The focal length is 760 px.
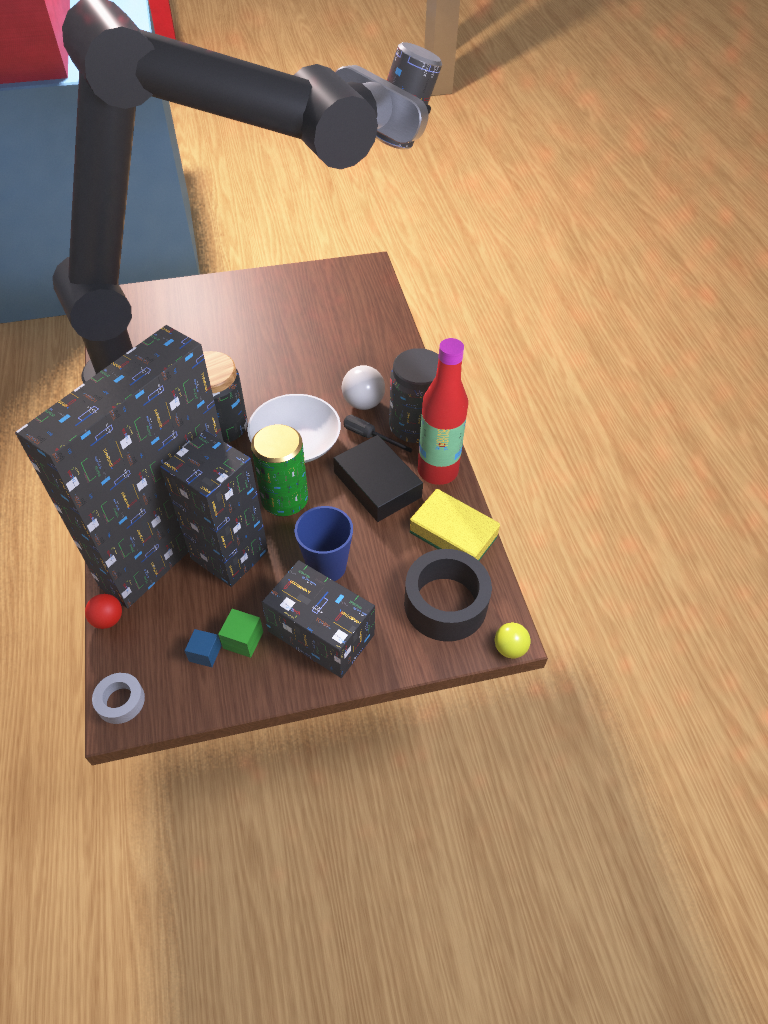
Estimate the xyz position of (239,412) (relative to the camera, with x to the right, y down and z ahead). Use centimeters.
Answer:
(-20.9, -14.4, 110.5)

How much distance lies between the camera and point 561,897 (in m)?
1.33

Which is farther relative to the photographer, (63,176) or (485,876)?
(63,176)

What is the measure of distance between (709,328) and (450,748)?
4.975ft

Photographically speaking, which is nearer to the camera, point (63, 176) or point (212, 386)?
point (212, 386)

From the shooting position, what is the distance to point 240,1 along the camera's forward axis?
3651 millimetres

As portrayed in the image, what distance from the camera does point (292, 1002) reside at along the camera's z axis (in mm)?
1234

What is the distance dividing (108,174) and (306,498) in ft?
1.55

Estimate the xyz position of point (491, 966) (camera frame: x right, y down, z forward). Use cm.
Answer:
(17.9, 75.6, 126.9)

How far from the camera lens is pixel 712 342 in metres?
2.22

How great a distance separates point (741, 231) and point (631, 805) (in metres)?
2.01

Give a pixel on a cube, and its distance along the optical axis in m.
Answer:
(203, 648), 0.901 m

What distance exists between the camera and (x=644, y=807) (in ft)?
4.68

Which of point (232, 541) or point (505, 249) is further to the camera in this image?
point (505, 249)

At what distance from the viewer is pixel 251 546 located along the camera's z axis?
975 mm

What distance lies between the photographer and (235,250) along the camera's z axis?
245.4 cm

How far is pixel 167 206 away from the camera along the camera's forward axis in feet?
6.75

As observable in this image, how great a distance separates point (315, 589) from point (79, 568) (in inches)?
40.28
